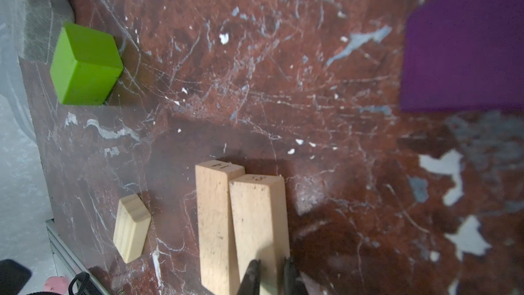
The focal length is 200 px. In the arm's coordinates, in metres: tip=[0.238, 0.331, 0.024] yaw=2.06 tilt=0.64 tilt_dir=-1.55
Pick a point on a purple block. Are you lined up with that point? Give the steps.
Purple block: at (479, 52)
Going straight down, the gripper lands at: (267, 268)
Gap right in the image ≈ 0.061 m
Gap up in the image ≈ 0.082 m
Image right, in the arm's axes = (cos(yaw), sin(yaw)) = (cos(2.06), sin(2.06)) = (-0.470, 0.883)
Image up, in the arm's axes = (-sin(yaw), cos(yaw)) = (-0.883, -0.470)
Move = gap right · image right + gap up · image up = 0.061 · (-0.470, 0.883) + 0.082 · (-0.883, -0.470) = (-0.101, 0.015) m
Goal = tip + move = (0.238, 0.331) + (-0.101, 0.015) = (0.137, 0.346) m
Distance to move = √((-0.101)² + 0.015²) = 0.102 m
Lined up (within 0.02 m)? 0.102 ≥ 0.02, so no
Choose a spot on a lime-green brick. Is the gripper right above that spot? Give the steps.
Lime-green brick: at (87, 65)
Going straight down, the gripper lands at: (267, 268)
Gap right in the image ≈ -0.146 m
Gap up in the image ≈ 0.103 m
Image right, in the arm's axes = (cos(yaw), sin(yaw)) = (cos(2.06), sin(2.06)) = (-0.470, 0.883)
Image up, in the arm's axes = (-sin(yaw), cos(yaw)) = (-0.883, -0.470)
Move = gap right · image right + gap up · image up = -0.146 · (-0.470, 0.883) + 0.103 · (-0.883, -0.470) = (-0.022, -0.177) m
Goal = tip + move = (0.238, 0.331) + (-0.022, -0.177) = (0.216, 0.154) m
Distance to move = √((-0.022)² + (-0.177)²) = 0.178 m
Lined up (within 0.02 m)? 0.178 ≥ 0.02, so no
